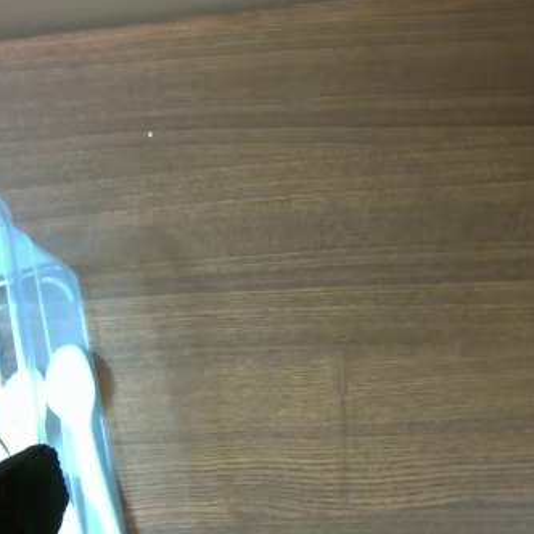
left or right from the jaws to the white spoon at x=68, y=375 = left
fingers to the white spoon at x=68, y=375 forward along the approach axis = 21 cm
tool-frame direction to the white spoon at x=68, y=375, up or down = down
